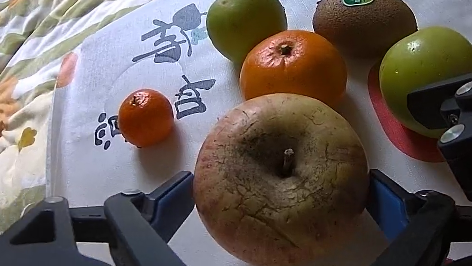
If the robot visits the green apple located at (x=431, y=55) first and then the large russet apple located at (x=281, y=182), which way does it travel between them, left or right? Left
If a cord tied at the lens exactly reached the large russet apple located at (x=281, y=182), would it be too short for the brown kiwi? Yes
If the box drawn around the large russet apple located at (x=281, y=182) is expanded until it covers the green apple located at (x=431, y=55) too, which vertical edge of the box stays where it was, the left or right one? Left
First claim: the large russet apple located at (x=281, y=182) is nearer the camera than the brown kiwi. Second claim: the brown kiwi is nearer the camera than the large russet apple located at (x=281, y=182). Which is false, the first claim or the second claim? The second claim
If the image is covered over from the top downward, is the green apple located at (x=431, y=55) hidden before the large russet apple located at (x=281, y=182)? Yes
